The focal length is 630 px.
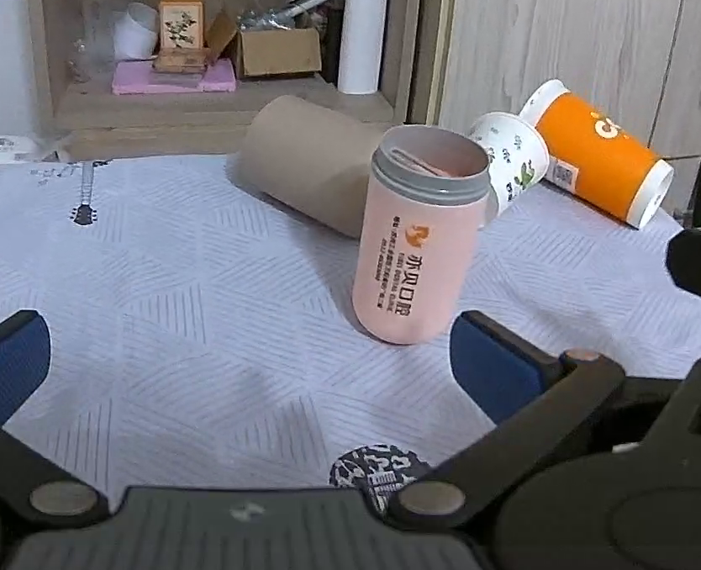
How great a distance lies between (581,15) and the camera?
741 mm

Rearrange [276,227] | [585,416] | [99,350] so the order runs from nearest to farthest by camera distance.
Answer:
[585,416] < [99,350] < [276,227]

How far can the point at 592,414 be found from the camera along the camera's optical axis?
0.277 feet

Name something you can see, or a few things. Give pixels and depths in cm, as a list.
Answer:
- white patterned tablecloth (169, 273): 38.9 cm
- brown cup (310, 160): 41.4 cm

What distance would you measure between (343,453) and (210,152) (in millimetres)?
568

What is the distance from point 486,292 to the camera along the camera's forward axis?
41.3cm

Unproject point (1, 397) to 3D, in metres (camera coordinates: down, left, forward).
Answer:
(0.025, 0.067, 0.110)

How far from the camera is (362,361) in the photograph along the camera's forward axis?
0.353m

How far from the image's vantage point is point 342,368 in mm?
348

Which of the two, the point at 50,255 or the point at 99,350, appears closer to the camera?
the point at 99,350

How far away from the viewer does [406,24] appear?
775mm

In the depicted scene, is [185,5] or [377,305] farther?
[185,5]

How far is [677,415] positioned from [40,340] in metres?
0.126

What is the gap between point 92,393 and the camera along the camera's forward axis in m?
0.304

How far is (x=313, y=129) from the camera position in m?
0.419

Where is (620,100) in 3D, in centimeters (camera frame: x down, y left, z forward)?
(-25.1, -40.8, 84.1)

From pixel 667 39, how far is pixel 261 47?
608 mm
